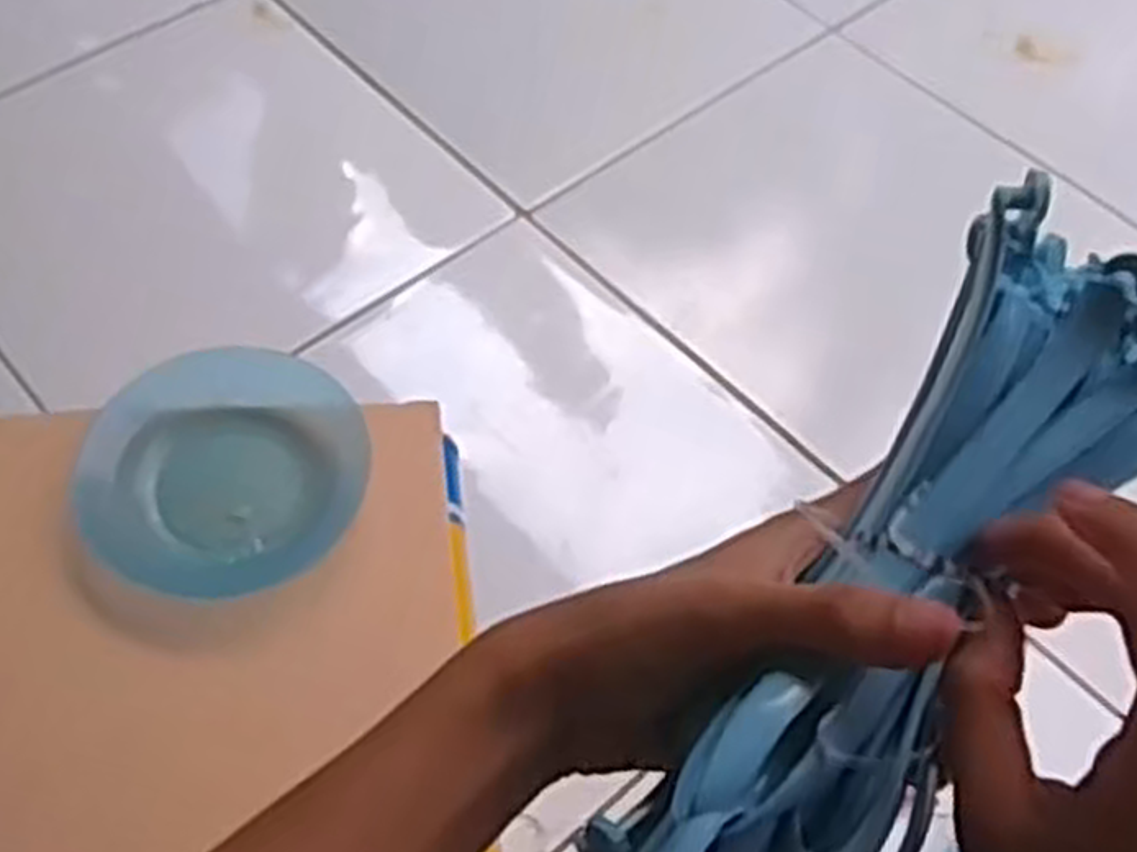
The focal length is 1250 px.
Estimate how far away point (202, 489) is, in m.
0.568
